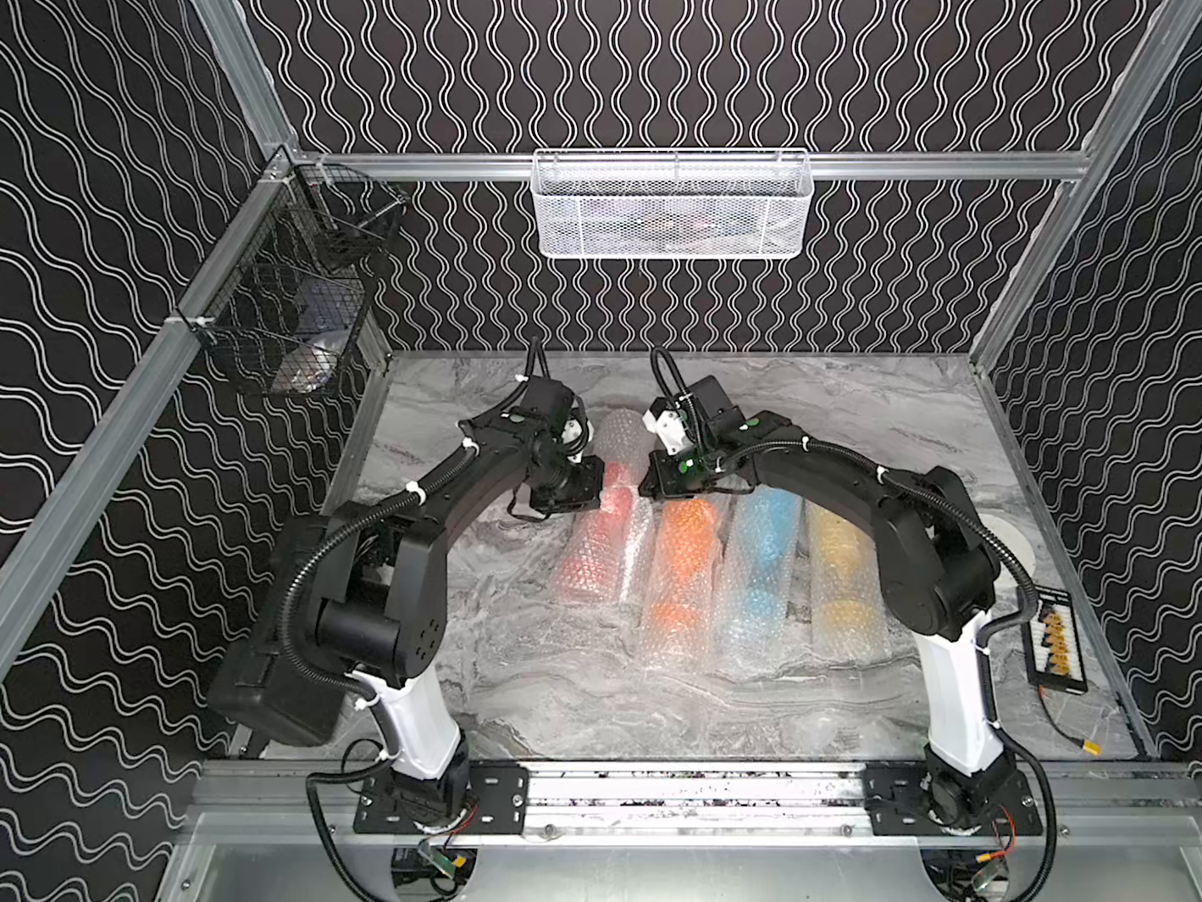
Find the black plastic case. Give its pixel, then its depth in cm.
(272, 691), 66.7 cm
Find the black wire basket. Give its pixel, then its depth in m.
(283, 302), 0.952 m
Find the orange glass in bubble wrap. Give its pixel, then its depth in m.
(678, 628), 0.811 m
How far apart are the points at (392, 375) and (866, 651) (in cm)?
95.3
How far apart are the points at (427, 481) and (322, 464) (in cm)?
62.6
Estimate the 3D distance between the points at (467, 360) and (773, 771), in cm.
87.3
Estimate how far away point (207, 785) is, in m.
0.79
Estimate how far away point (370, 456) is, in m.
1.09
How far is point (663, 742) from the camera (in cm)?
80.6
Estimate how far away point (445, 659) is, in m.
0.87
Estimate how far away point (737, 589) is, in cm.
84.3
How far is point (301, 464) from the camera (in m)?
1.01
